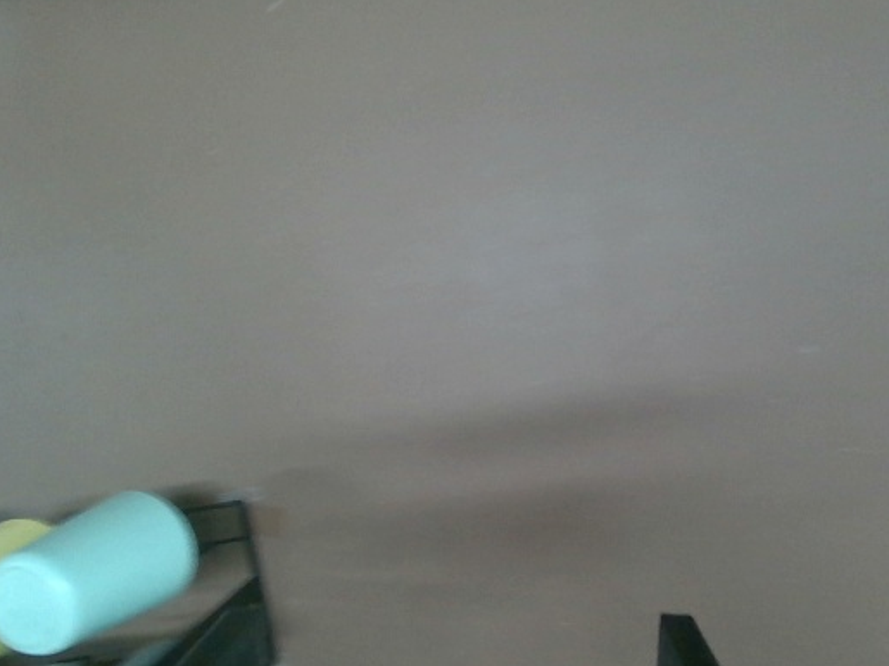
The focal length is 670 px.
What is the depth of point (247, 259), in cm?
48.9
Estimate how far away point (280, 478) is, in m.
0.504
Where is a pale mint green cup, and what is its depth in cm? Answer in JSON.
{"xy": [118, 558], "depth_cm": 37.9}
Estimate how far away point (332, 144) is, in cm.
47.9
